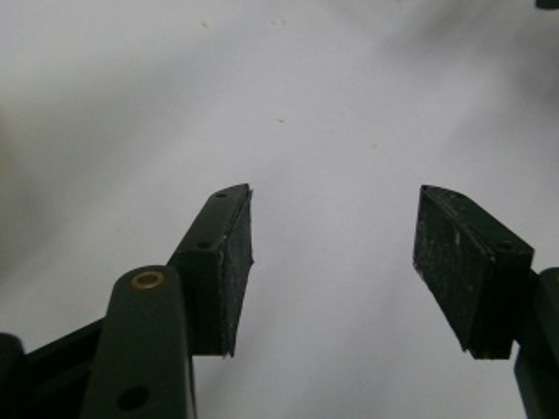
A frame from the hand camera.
I'd like to know which is nearer the camera: point (107, 259) or point (327, 157).
Point (107, 259)
Distance of point (163, 130) from the lens? Give it in inches.
7.0 inches
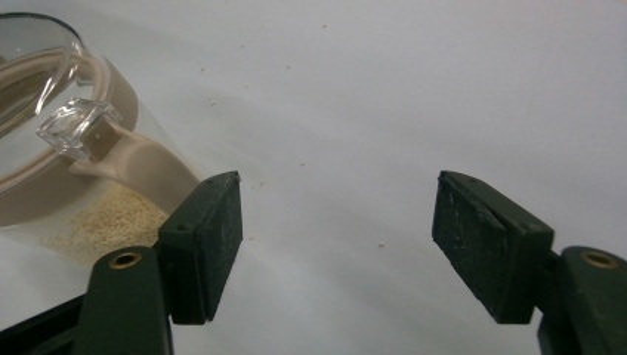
I'd like to know which is nearer the camera: point (234, 182) or point (539, 238).
Point (539, 238)
Distance of point (460, 215) from the lens? Give it in inches.
3.4 inches
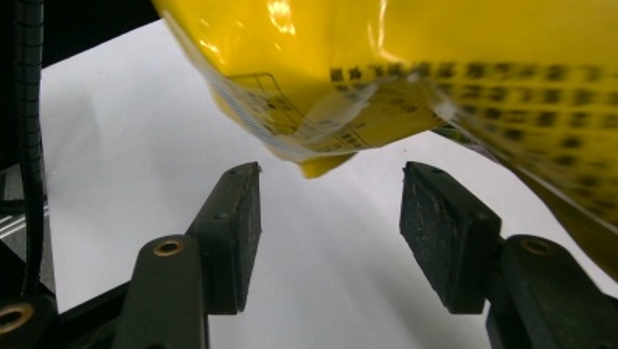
I'd like to know which is nearer the camera: point (199, 110) or point (210, 241).
Point (210, 241)
Distance of point (142, 89) from the lens? Give it in inches.
11.3 inches
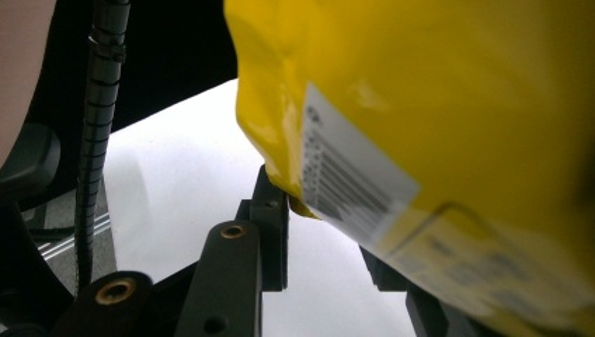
I'd like to know which is nearer the camera: point (55, 245) or point (139, 278).
Point (139, 278)
Distance of point (145, 162) from the lens? Give it in inches.
12.9 inches
